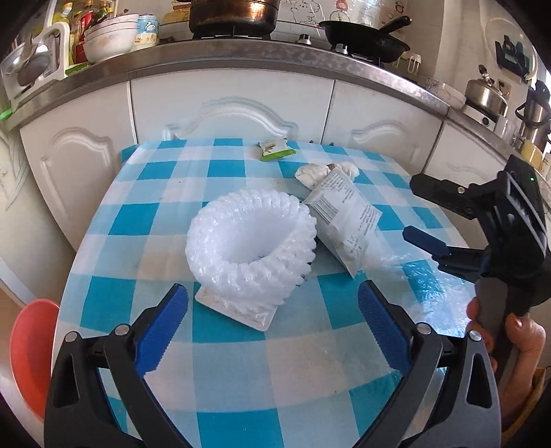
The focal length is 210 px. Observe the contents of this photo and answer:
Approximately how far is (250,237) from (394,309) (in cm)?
10.2

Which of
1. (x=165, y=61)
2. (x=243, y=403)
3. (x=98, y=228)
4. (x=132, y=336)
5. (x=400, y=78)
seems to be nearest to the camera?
(x=132, y=336)

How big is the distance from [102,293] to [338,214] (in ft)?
0.82

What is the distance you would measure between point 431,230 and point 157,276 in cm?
39.2

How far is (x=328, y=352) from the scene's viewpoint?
143 millimetres

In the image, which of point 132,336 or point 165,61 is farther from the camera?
point 165,61

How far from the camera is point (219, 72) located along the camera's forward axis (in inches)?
12.00

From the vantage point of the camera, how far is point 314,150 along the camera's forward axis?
40.9cm

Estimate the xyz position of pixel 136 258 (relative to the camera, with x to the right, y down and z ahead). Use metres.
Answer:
(-0.135, 0.034, 0.177)

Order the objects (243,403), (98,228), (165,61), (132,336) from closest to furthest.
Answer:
(132,336), (243,403), (98,228), (165,61)

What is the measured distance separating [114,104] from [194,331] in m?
0.43

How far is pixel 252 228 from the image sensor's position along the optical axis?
0.473ft

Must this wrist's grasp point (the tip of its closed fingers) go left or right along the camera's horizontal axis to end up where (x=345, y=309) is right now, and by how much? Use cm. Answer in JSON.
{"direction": "right", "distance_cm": 6.7}

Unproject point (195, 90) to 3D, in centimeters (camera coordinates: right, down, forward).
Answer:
(-14.5, -25.3, 31.8)

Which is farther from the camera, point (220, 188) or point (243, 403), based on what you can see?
point (220, 188)

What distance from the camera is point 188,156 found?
329mm

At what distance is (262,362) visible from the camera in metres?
0.13

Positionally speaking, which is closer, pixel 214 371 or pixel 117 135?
pixel 214 371

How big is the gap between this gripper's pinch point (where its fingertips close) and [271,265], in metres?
0.02

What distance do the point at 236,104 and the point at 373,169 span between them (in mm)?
308

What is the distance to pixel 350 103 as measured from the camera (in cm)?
39.2

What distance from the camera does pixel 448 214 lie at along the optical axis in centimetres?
48.3

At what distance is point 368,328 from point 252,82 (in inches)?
16.56

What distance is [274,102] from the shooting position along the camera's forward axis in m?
0.37

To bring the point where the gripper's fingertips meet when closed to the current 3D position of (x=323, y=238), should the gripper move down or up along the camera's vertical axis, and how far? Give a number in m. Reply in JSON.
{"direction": "up", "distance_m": 0.022}

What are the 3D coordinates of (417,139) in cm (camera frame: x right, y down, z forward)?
(43.3, -25.5, 48.1)

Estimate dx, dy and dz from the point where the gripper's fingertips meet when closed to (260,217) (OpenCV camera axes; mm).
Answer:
(-8, -40, 13)
